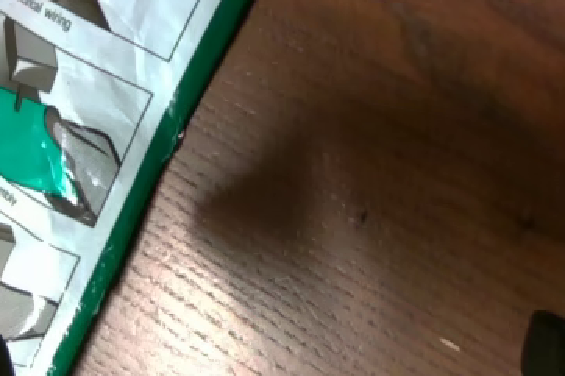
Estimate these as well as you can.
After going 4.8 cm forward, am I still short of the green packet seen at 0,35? yes
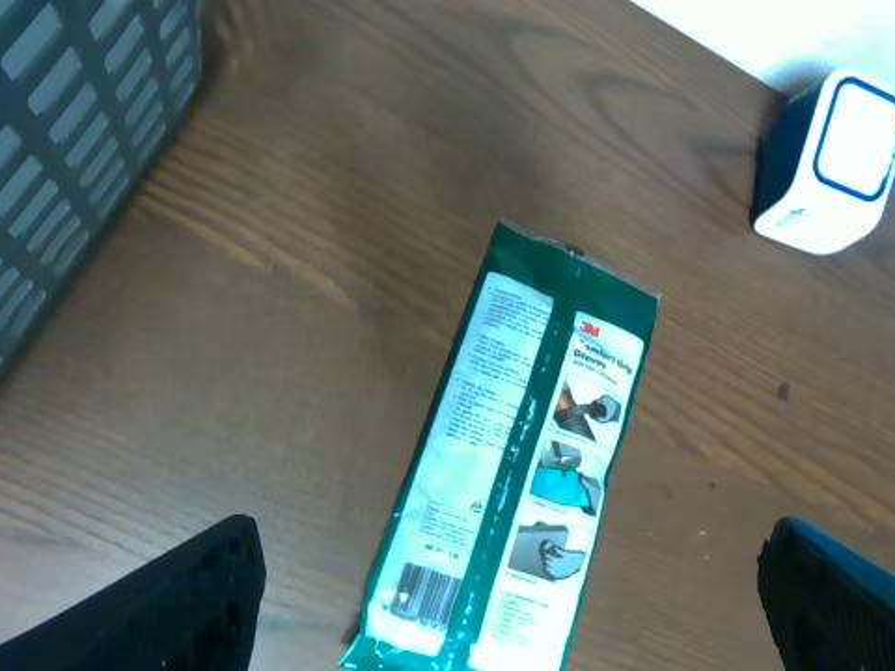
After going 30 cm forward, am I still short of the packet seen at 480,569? no
